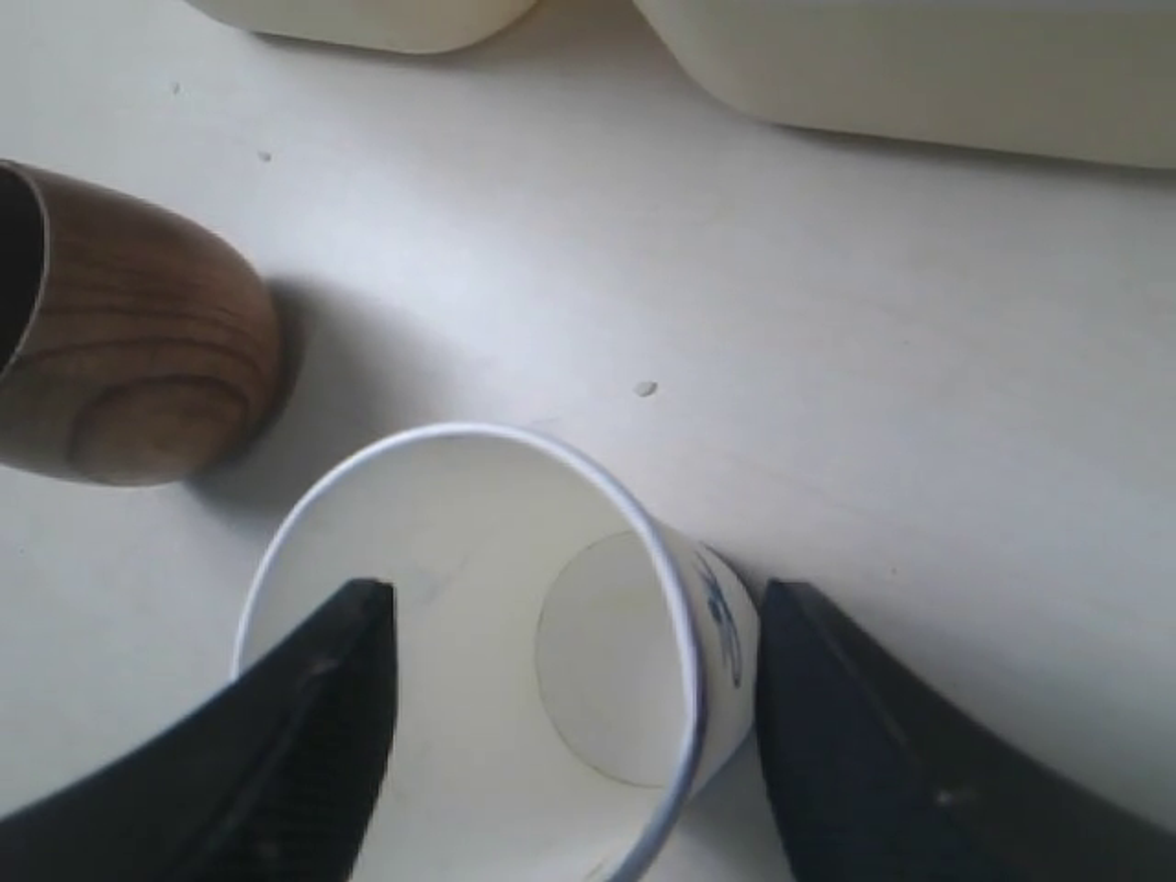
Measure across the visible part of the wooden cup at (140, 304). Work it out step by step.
Real size ≈ 7.0 cm
Opposite edges: (140, 203), (140, 484)
Size in pixels = 484 - 203 = 281 px
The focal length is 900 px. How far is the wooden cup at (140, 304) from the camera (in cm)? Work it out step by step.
Depth = focal length * real size / size in pixels = 900 * 7.0 / 281 = 22.4 cm
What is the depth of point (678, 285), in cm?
21.7
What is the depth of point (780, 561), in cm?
19.3
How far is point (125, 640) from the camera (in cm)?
27.0
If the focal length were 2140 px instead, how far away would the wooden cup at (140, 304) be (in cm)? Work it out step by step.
Depth = focal length * real size / size in pixels = 2140 * 7.0 / 281 = 53.3 cm
